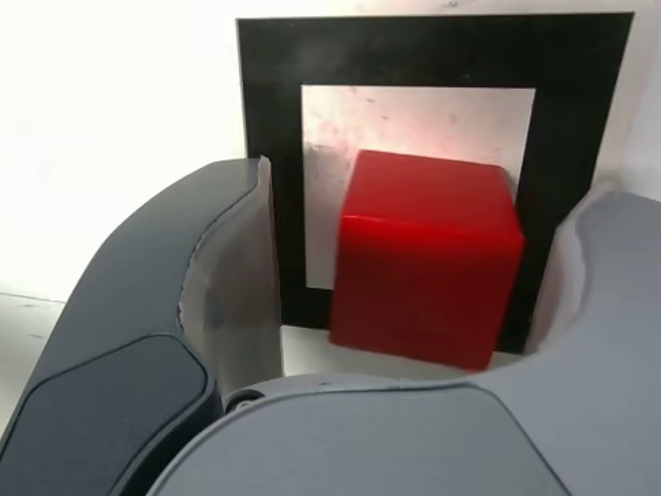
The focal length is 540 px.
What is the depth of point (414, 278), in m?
0.12
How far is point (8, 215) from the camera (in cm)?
20.6
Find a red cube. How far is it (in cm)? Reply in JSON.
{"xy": [430, 241], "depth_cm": 12.0}
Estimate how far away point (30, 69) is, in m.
0.17
